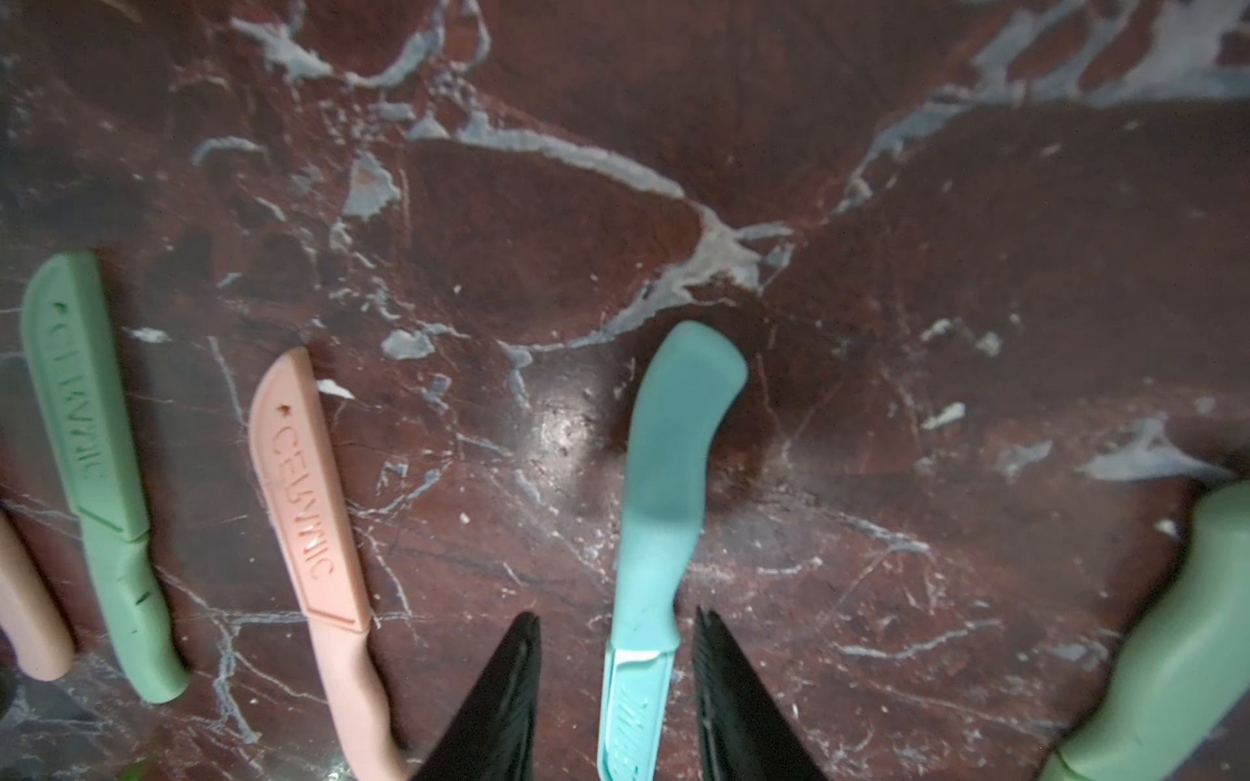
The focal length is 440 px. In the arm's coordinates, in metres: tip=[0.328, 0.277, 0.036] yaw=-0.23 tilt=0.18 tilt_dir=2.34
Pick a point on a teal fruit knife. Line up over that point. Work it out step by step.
Teal fruit knife: at (696, 375)
Spot straight below the gripper: (626, 581)
Error right in the image ≈ 0.014 m
Error up in the image ≈ 0.051 m
Image right, in the arm's axes = (cos(yaw), sin(yaw)) = (cos(-0.23), sin(-0.23)) = (0.974, -0.228)
Image up, in the arm's axes = (-sin(yaw), cos(yaw)) = (0.228, 0.974)
Move = error right * image right + error up * image up = 0.014 * (0.974, -0.228) + 0.051 * (0.228, 0.974) = (0.025, 0.046) m
New position = tip + move = (0.328, 0.277) + (0.025, 0.046) = (0.353, 0.323) m
Distance to move = sqrt(0.025^2 + 0.046^2) = 0.052 m
Lined up before the move (within 0.02 m)? 0.052 >= 0.02, so no
